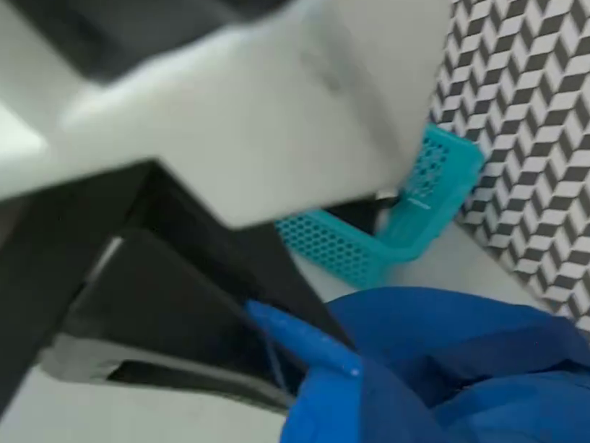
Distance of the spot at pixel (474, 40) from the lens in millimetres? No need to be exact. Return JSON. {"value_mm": 568}
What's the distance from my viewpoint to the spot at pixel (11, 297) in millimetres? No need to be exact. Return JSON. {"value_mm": 84}
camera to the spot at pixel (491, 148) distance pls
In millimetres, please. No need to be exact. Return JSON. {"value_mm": 590}
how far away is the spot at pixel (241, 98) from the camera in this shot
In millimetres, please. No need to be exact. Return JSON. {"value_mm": 48}
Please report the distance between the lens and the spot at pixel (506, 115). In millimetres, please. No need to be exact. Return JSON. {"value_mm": 557}
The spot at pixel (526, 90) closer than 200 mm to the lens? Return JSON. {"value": false}
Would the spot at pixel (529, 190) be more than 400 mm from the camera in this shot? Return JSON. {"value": true}
